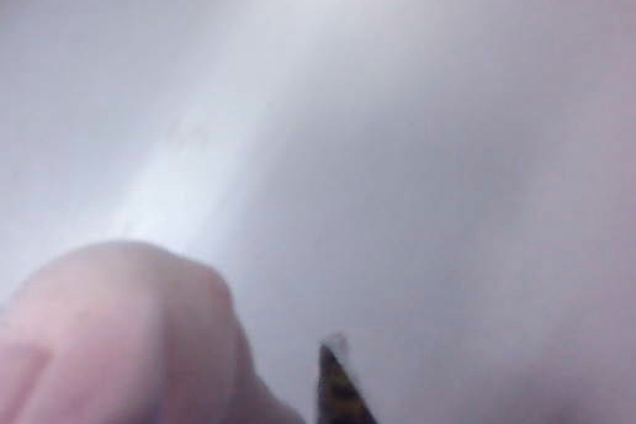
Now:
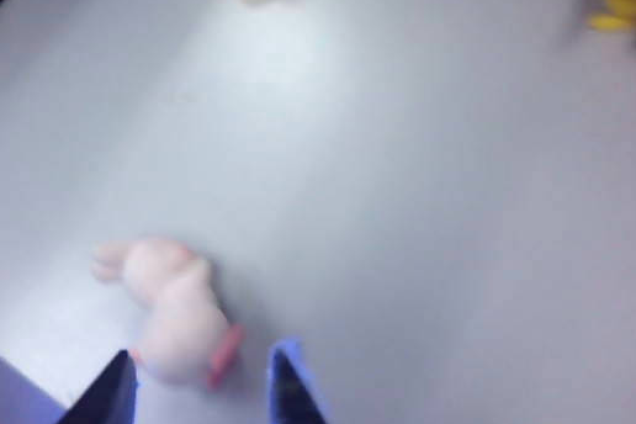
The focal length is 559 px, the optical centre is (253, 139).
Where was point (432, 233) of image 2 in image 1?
out of view
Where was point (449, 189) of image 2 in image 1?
out of view
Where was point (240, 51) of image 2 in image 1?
[282, 61]
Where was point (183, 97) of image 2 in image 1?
[189, 138]
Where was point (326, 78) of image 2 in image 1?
[430, 137]
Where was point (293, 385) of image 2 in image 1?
on the gripper
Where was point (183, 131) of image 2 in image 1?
[187, 201]
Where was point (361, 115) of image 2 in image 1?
[497, 228]
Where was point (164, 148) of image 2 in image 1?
[159, 228]
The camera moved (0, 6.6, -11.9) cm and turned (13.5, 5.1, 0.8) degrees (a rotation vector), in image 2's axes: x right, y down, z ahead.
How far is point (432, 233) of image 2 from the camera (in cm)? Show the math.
In image 1: out of view, so can't triangulate
Depth by eye ≈ 21.8 cm
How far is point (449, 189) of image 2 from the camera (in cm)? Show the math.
In image 1: out of view, so can't triangulate
Depth by eye ≈ 22.5 cm
